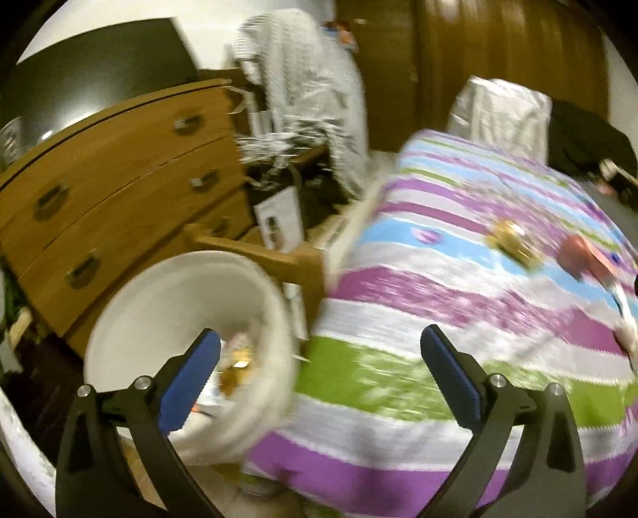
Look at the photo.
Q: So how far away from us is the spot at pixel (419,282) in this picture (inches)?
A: Roughly 10.6 inches from the viewpoint.
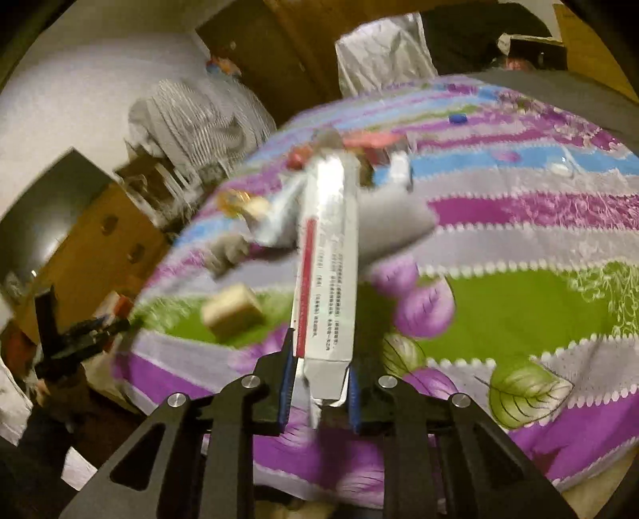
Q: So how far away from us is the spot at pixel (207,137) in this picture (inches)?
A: Roughly 49.9 inches from the viewpoint.
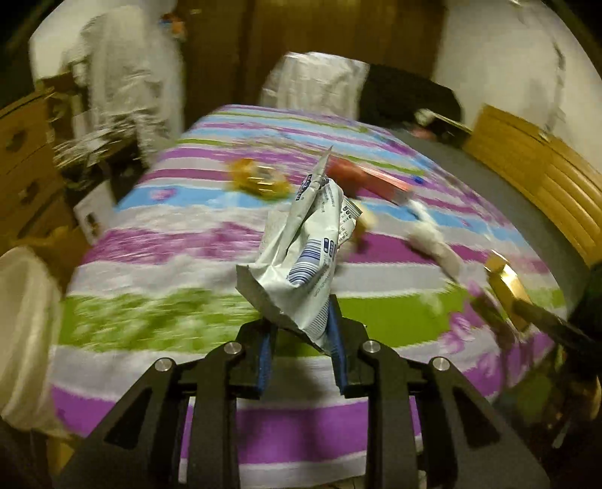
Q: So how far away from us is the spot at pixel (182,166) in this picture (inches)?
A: Roughly 15.6 inches from the viewpoint.
